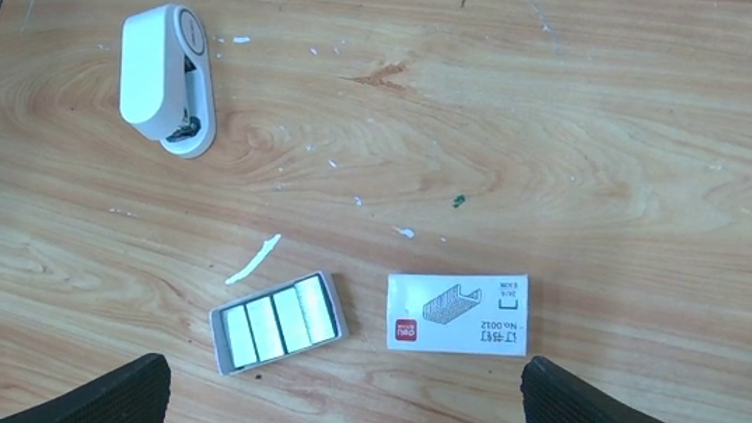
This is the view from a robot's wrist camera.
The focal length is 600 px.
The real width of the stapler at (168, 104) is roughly 4.2 cm.
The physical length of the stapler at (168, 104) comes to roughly 6.2 cm.
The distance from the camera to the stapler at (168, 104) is 25.1 cm.
